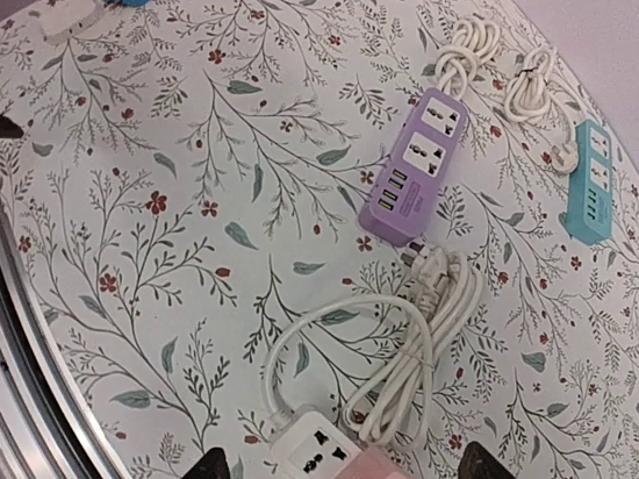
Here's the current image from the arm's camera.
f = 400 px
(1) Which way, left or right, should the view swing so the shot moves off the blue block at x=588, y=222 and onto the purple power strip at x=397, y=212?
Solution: left
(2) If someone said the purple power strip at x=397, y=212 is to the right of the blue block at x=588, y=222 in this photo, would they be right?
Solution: no
